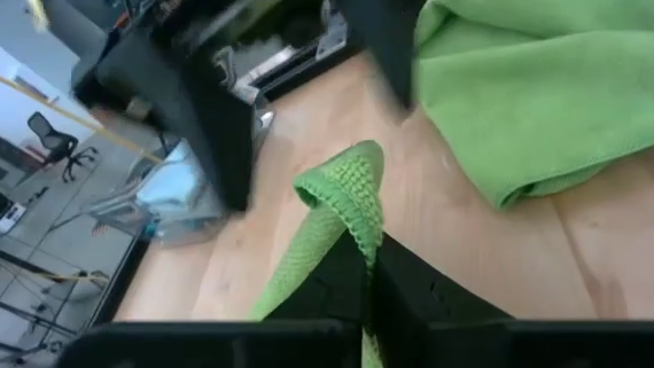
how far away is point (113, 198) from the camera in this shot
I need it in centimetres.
It's about 45.1 centimetres away.
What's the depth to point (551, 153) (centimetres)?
About 21.2 centimetres from the camera.
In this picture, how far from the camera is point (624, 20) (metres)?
I'd estimate 0.223 metres.
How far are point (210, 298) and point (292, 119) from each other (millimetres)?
~252 millimetres
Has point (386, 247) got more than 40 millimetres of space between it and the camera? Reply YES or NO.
YES
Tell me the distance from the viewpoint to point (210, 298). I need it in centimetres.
Depth: 36.6 centimetres.
